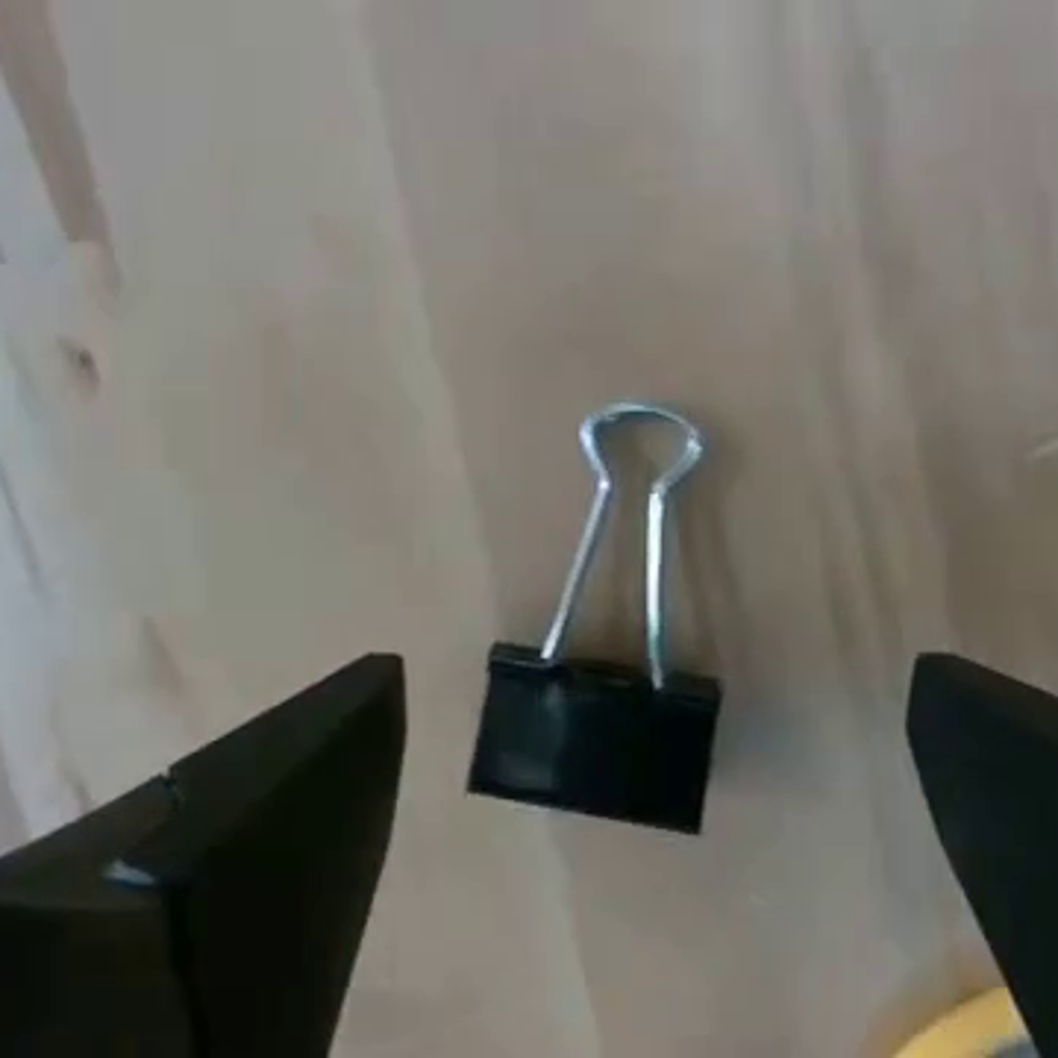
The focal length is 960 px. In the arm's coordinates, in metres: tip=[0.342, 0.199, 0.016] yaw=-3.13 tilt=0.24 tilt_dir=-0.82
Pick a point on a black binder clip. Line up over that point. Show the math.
Black binder clip: pixel (595, 745)
Going straight down, the gripper lands at: (693, 639)
Gap right in the image ≈ -0.013 m
Gap up in the image ≈ -0.015 m
Image right, in the arm's axes = (cos(yaw), sin(yaw)) = (cos(-3.13), sin(-3.13)) = (-1.000, -0.012)
Image up, in the arm's axes = (-sin(yaw), cos(yaw)) = (0.012, -1.000)
Move = gap right · image right + gap up · image up = -0.013 · (-1.000, -0.012) + (-0.015) · (0.012, -1.000) = (0.013, 0.015) m
New position = tip + move = (0.342, 0.199) + (0.013, 0.015) = (0.355, 0.214) m
Length of the move = √(0.013² + 0.015²) = 0.01985 m
Lined up to begin with (within 0.02 m)? 0.01985 < 0.02, so yes
